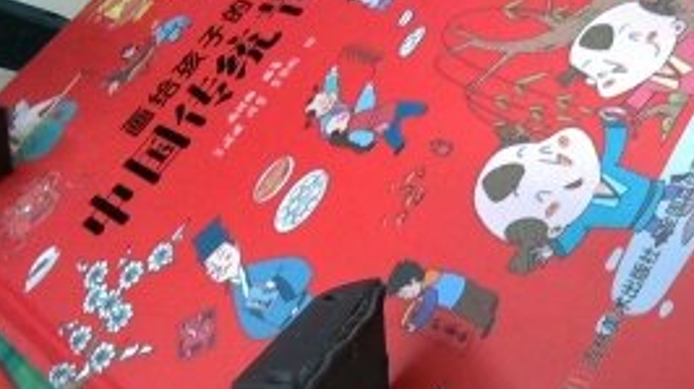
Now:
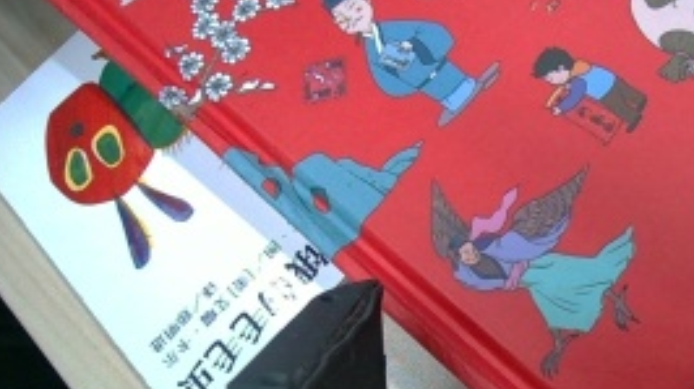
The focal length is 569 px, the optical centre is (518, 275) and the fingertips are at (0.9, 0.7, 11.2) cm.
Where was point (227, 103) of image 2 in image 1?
[109, 373]
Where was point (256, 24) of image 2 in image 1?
[139, 288]
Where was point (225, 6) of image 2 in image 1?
[113, 276]
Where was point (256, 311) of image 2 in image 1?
out of view
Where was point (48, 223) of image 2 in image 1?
out of view
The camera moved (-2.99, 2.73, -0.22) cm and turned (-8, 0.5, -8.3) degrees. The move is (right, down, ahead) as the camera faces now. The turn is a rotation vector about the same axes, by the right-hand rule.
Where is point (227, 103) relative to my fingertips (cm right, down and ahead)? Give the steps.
Same point in image 1: (109, 373)
Lens distortion: small
Corrected for the turn = (109, 373) rotated by (8, -0.5, 8.3) degrees = (100, 233)
Parallax in y = 233 − 103 = 130 px
Pixels from centre = 233 − 275 = -42 px
Depth = (focal length × move down − pixels from centre × move ahead) / parallax = (569 × 2.73 − (-42) × (-0.22)) / 130 = (1553.37 − 9.24) / 130 = 1544.13 / 130 = 11.9 cm
Right of the camera = (x − centre x) × depth / focal length = (227 − 518) × 11.9 / 569 = -6.1 cm
Down from the camera = (y − centre y) × depth / focal length = (103 − 275) × 11.9 / 569 = -3.6 cm
Offset = (right, down, depth) − fingertips = (-6.1, -3.6, 11.9) − (0.9, 0.7, 11.2) = (-7.0, -4.3, 0.7) cm
Between the fingers? no
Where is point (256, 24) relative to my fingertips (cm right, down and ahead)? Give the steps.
Same point in image 1: (139, 288)
Lens distortion: small
Corrected for the turn = (139, 288) rotated by (8, -0.5, 8.3) degrees = (135, 152)
Parallax in y = 152 − 24 = 128 px
Pixels from centre = 152 − 275 = -123 px
Depth = (focal length × move down − pixels from centre × move ahead) / parallax = (569 × 2.73 − (-123) × (-0.22)) / 128 = (1553.37 − 27.06) / 128 = 1526.31 / 128 = 11.9 cm
Right of the camera = (x − centre x) × depth / focal length = (256 − 518) × 11.9 / 569 = -5.5 cm
Down from the camera = (y − centre y) × depth / focal length = (24 − 275) × 11.9 / 569 = -5.2 cm
Offset = (right, down, depth) − fingertips = (-5.5, -5.2, 11.9) − (0.9, 0.7, 11.2) = (-6.4, -5.9, 0.7) cm
Between the fingers? no
